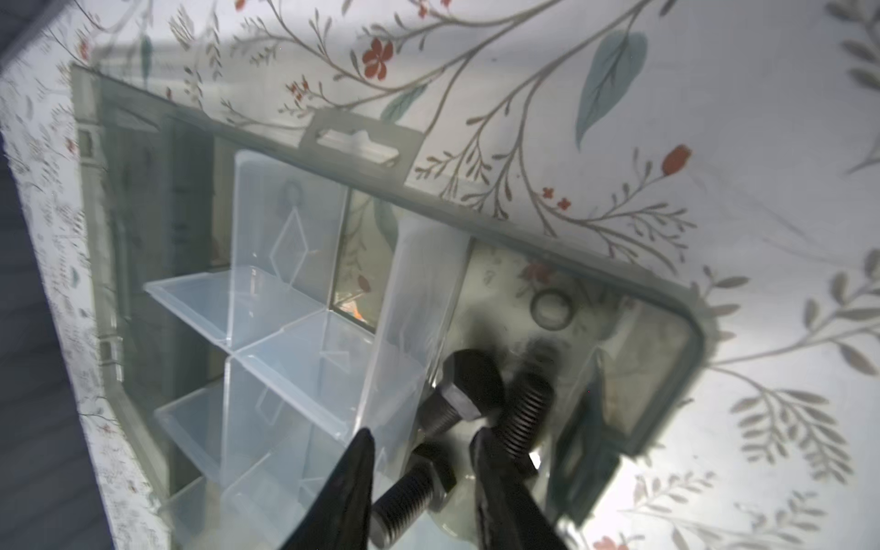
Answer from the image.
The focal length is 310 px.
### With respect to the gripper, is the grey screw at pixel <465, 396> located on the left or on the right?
right

